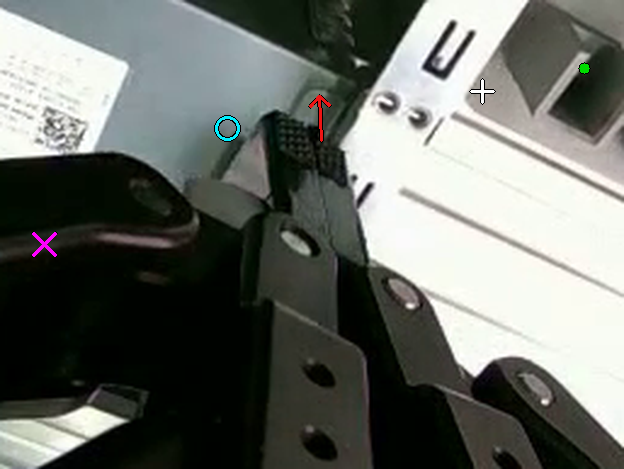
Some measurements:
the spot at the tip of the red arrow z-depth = 0.207 meters
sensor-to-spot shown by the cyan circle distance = 0.211 meters
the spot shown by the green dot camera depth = 0.360 meters
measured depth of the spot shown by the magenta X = 0.098 meters
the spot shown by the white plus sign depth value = 0.377 meters
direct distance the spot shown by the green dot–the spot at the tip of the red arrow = 0.184 meters
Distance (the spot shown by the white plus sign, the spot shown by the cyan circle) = 0.189 meters
